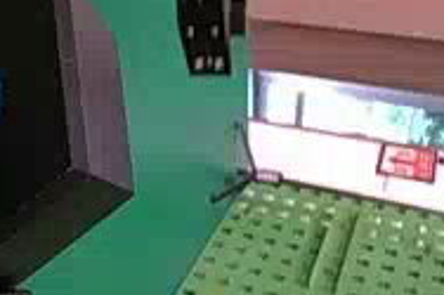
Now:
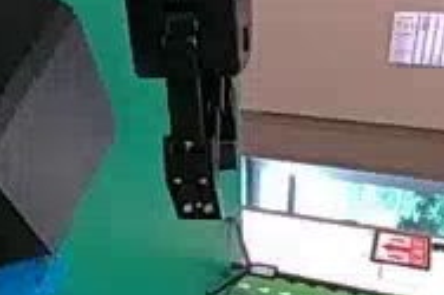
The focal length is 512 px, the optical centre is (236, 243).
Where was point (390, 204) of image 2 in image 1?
[400, 122]
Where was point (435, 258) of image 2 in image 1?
[440, 172]
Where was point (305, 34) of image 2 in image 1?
out of view
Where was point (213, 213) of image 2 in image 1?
[224, 70]
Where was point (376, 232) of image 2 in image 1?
[383, 145]
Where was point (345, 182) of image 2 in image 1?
[355, 100]
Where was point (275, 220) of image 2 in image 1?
[282, 132]
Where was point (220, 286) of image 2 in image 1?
[226, 191]
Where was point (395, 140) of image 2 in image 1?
[408, 53]
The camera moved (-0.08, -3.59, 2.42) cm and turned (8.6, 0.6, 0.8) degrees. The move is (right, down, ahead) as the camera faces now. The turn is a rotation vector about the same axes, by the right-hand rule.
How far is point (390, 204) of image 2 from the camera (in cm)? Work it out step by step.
In image 1: (400, 122)
Lens distortion: small
Without the rotation = (400, 122) rotated by (-8.6, -0.6, -0.8) degrees = (389, 199)
Shift in y = 199 - 204 = -5 px, too small to triangulate
Depth: about 275.2 cm
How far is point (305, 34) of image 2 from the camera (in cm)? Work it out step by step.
In image 1: out of view, so can't triangulate
Depth: about 229.7 cm
